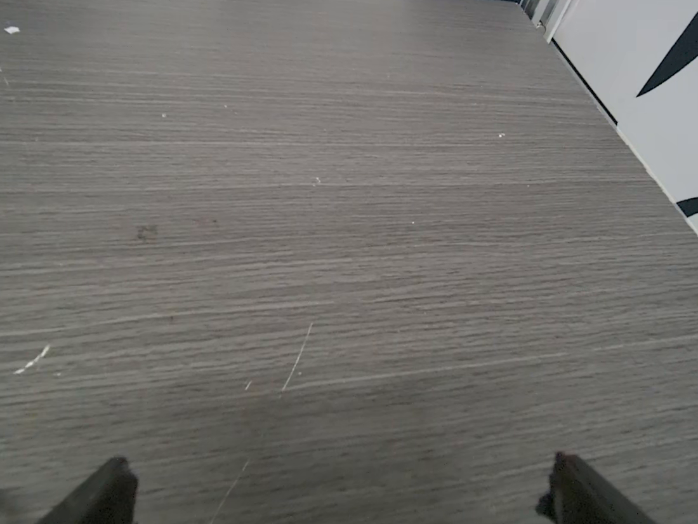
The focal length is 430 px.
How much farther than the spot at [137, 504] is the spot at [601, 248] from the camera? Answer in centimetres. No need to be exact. 16
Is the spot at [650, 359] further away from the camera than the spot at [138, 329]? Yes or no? yes
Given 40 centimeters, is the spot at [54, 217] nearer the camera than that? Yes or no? yes
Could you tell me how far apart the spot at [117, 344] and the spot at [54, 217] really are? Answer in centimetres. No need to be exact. 7
